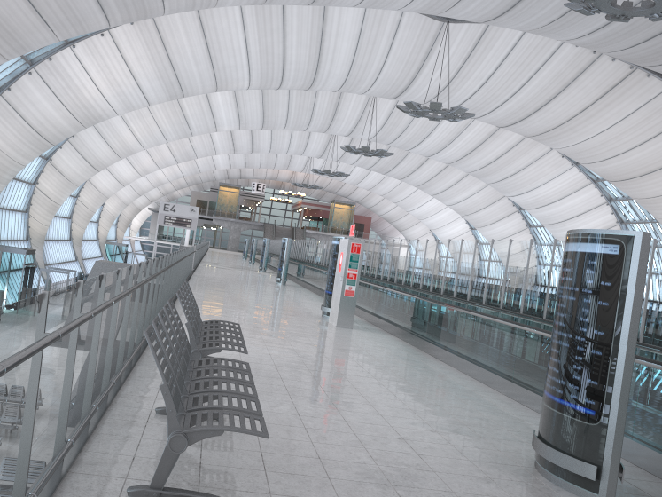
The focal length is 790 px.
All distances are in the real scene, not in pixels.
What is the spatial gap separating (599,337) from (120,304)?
158 inches

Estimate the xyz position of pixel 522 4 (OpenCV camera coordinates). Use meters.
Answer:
(7.31, -9.31, 30.37)

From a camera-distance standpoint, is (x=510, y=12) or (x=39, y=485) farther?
(x=510, y=12)

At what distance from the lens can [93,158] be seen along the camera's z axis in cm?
6172

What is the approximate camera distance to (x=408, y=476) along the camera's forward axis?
5423 mm

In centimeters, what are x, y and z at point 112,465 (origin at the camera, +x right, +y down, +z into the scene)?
(-130, 129, 464)

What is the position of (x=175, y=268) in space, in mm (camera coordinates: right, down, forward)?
(-3208, 410, 16036)

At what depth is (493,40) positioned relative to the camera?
42.1 metres

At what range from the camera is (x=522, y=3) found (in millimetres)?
30274

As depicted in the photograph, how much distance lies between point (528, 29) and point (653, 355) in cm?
2740

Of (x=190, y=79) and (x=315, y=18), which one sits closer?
(x=315, y=18)

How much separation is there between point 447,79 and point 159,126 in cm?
2572

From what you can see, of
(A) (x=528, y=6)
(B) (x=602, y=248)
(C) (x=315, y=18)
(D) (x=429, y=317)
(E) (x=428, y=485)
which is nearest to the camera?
(E) (x=428, y=485)

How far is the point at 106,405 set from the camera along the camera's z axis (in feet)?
20.0

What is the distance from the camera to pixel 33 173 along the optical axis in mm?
58418

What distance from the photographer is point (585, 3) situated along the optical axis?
22235 millimetres

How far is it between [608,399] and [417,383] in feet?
14.7

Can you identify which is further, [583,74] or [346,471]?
[583,74]

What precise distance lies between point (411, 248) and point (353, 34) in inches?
904

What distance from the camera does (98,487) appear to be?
4212mm

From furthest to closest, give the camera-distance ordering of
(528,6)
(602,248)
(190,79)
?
1. (190,79)
2. (528,6)
3. (602,248)

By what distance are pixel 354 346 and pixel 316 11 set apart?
30.8 meters

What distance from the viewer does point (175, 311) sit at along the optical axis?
245 inches
